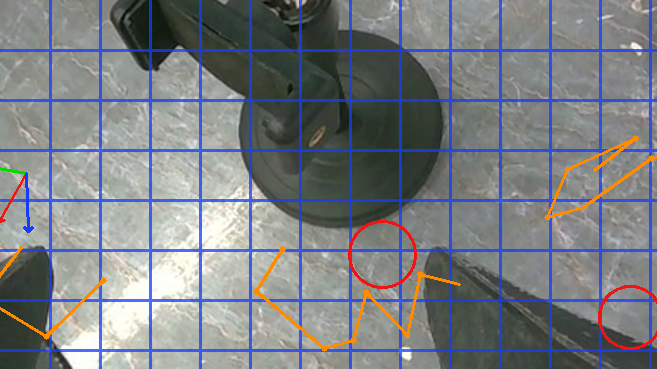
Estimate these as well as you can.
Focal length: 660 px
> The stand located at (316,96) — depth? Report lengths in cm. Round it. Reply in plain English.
The depth is 18 cm.
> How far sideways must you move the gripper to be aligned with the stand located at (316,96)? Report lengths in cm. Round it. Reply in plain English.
Around 2 cm to the right.
